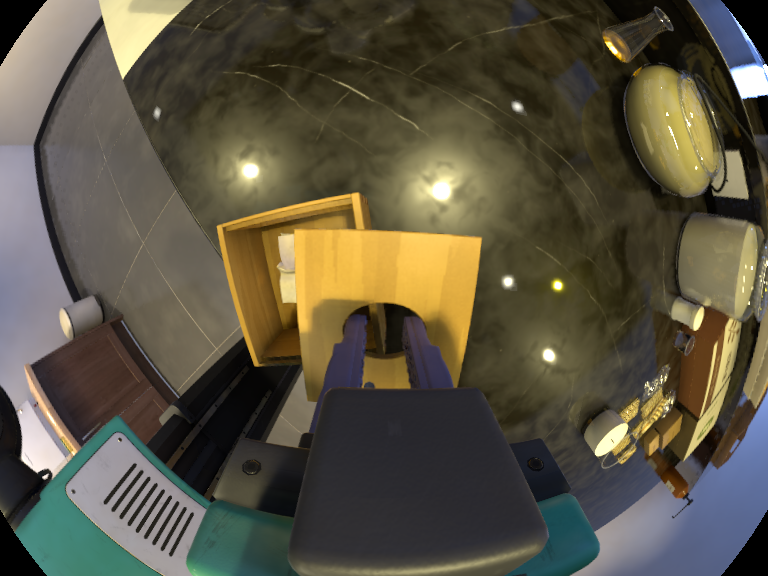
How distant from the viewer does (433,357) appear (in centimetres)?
11.8

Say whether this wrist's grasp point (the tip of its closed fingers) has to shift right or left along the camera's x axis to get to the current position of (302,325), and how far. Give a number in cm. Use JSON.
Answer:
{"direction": "left", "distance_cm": 5.1}

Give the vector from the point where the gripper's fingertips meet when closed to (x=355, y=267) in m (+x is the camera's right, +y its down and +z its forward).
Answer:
(-0.016, -0.037, -0.017)

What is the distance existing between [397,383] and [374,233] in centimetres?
10.1

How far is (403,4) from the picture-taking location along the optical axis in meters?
0.184

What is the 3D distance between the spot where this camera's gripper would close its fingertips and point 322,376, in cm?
5.5

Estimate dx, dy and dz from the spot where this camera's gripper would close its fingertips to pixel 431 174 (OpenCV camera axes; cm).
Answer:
(4.6, -13.7, 7.7)

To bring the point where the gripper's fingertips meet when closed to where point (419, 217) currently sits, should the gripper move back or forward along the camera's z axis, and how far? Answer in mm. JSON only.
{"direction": "forward", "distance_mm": 89}

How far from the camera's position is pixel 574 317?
0.281 metres

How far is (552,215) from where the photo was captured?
0.249m

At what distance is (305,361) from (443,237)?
117 millimetres

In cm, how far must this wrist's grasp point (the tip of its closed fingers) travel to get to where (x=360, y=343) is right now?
4.0

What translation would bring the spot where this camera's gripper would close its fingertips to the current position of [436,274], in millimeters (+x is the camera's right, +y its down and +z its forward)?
(30, -33, -15)

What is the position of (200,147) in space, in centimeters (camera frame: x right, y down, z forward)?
(-21.8, -16.7, 23.4)

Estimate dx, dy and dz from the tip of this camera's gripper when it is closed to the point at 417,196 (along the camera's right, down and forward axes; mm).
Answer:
(32, -115, 83)

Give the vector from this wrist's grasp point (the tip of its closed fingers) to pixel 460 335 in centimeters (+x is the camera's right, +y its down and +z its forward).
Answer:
(4.9, 0.5, -0.3)

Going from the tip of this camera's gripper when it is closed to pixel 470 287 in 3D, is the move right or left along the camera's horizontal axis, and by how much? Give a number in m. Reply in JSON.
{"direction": "right", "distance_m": 0.052}

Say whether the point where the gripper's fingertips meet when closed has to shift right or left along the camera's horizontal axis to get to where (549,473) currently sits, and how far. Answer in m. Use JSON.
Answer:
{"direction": "right", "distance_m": 0.039}

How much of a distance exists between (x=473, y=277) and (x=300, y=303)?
10.5 centimetres

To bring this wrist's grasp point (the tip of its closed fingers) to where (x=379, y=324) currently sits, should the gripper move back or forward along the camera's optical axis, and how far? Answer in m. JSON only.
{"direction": "forward", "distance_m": 0.039}
